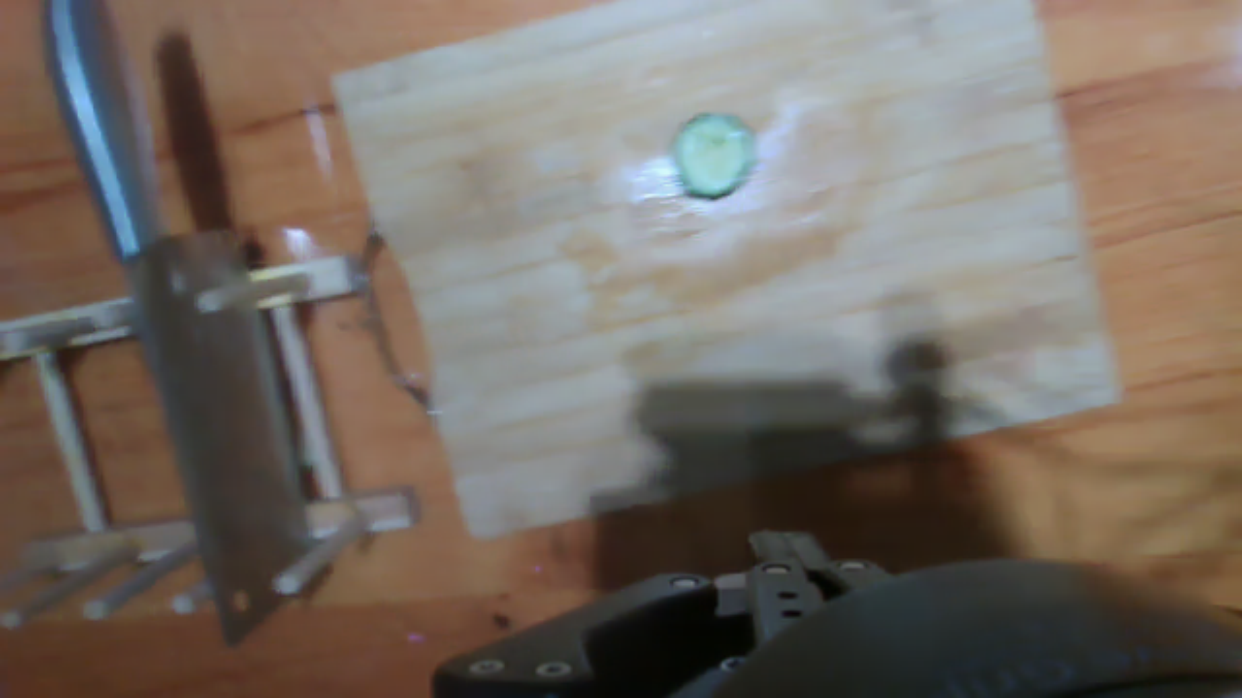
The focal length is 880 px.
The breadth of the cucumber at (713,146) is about 3.7 cm.
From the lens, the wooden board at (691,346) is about 43.7 cm away.
